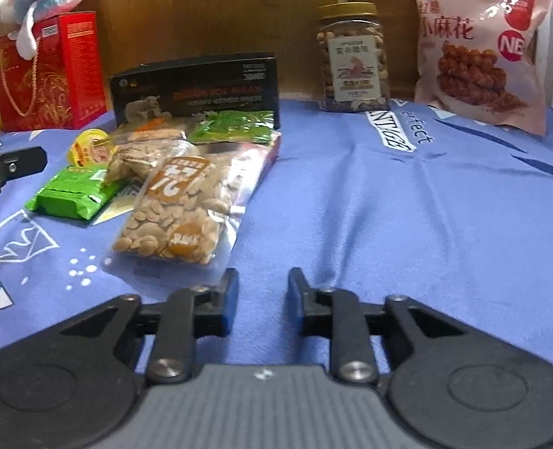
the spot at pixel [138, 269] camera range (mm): 179
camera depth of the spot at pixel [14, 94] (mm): 388
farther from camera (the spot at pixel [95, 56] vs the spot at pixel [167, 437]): spot at pixel [95, 56]
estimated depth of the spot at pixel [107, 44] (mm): 458
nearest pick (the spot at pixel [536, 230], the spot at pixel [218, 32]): spot at pixel [536, 230]
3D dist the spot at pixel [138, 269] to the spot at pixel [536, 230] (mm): 279
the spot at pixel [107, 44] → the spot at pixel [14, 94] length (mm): 198
